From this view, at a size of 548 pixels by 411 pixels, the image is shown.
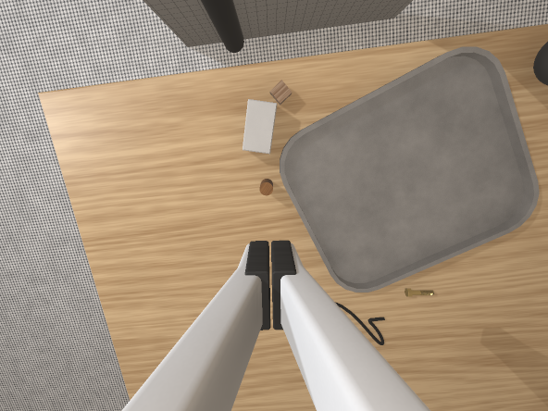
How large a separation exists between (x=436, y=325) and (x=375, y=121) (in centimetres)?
35.4

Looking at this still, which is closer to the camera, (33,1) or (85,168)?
(85,168)

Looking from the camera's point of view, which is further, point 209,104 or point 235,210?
point 235,210

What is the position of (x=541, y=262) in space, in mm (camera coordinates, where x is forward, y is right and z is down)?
(430, 416, 88)

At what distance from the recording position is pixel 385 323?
0.46 metres

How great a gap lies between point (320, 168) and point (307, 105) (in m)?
0.09

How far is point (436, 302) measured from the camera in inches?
17.62

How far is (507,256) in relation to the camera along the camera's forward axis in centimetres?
42.8

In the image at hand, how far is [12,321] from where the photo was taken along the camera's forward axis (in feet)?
4.96

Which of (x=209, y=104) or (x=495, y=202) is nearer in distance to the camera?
(x=209, y=104)

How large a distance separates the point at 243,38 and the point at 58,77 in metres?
0.87

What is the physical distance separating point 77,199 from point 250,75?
1.046 feet

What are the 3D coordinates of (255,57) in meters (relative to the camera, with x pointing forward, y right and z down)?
(1.168, -0.087, -0.662)

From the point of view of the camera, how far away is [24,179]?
129.8 centimetres

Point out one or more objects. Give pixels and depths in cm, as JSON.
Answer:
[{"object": "tray", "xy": [413, 171], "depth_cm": 38.8}, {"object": "block", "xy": [259, 126], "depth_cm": 33.9}, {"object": "bolt", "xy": [418, 292], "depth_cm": 43.2}, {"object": "cube", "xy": [280, 93], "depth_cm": 34.2}, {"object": "cylinder", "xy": [266, 187], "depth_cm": 36.1}]

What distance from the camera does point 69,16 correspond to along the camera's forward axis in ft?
3.66

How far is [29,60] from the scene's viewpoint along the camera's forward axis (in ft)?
3.80

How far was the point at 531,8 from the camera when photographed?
3.721 ft
